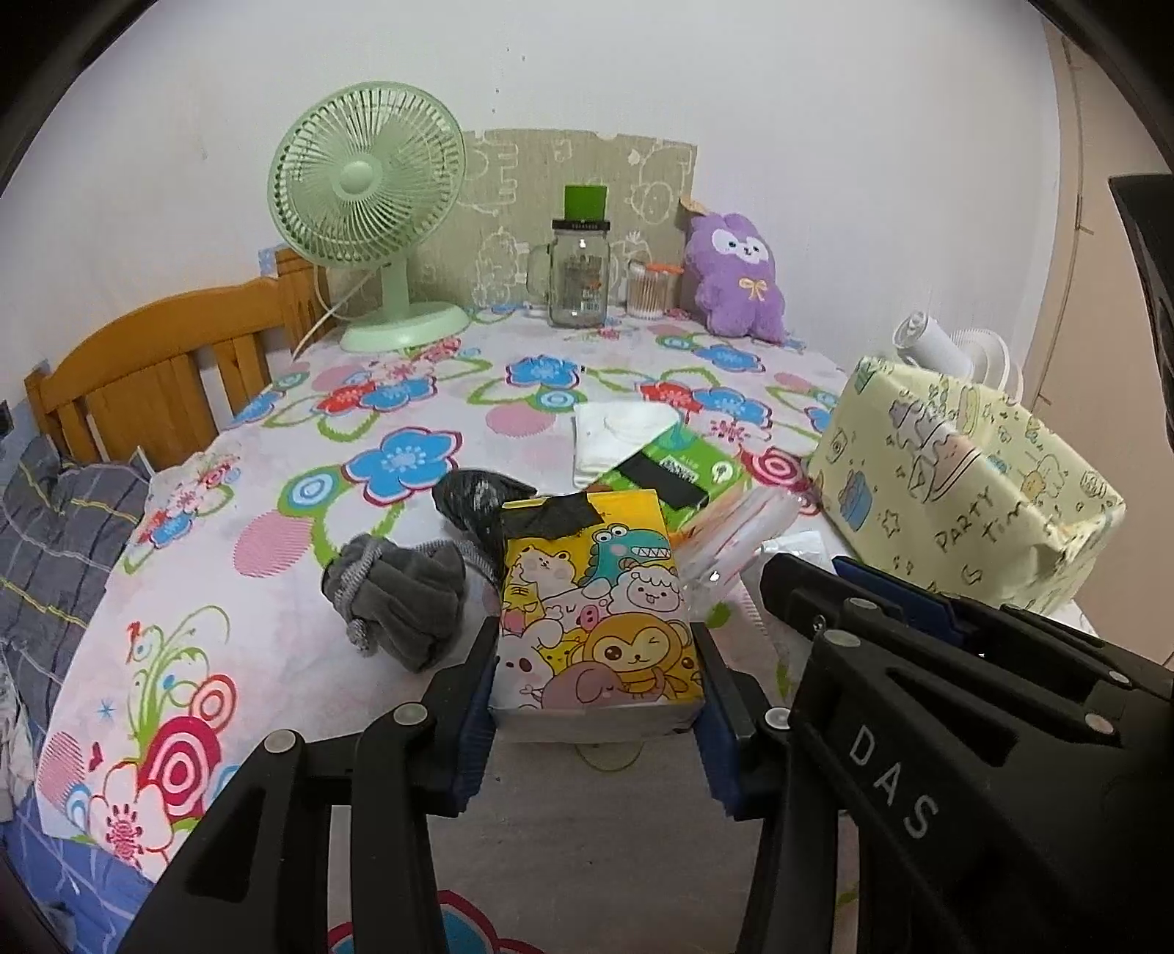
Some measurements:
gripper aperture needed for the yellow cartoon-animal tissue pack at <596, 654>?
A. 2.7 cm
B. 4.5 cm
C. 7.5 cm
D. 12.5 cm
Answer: B
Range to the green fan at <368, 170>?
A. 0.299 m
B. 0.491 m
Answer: A
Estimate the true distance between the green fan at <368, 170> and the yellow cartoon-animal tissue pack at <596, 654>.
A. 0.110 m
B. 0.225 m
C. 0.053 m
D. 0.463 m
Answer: D
